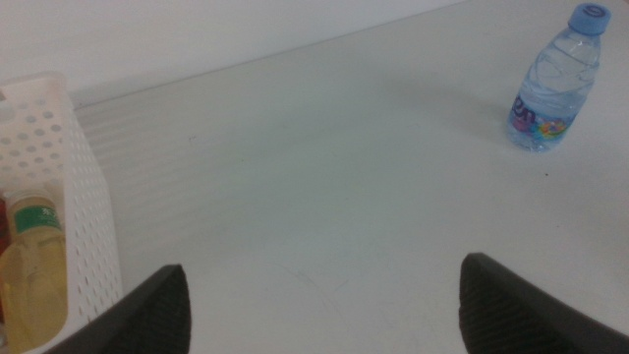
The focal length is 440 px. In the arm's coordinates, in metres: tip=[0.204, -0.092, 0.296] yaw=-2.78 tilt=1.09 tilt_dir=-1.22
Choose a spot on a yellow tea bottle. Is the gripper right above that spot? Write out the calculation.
Yellow tea bottle: at (34, 270)
Spot straight below the gripper: below the picture
Error right in the picture ≈ -0.226 m
Error up in the picture ≈ 0.128 m
Picture right, in the arm's axes = (cos(yaw), sin(yaw)) = (cos(-2.78), sin(-2.78)) = (-0.935, -0.354)
Picture up, in the arm's axes = (-sin(yaw), cos(yaw)) = (0.354, -0.935)
Move = error right * picture right + error up * picture up = -0.226 * (-0.935, -0.354) + 0.128 * (0.354, -0.935) = (0.257, -0.040) m
New position = tip + move = (0.204, -0.092) + (0.257, -0.040) = (0.461, -0.132) m
Length of the move = sqrt(0.257^2 + (-0.040)^2) = 0.260 m
Lined up (within 0.02 m)? 0.260 >= 0.02, so no
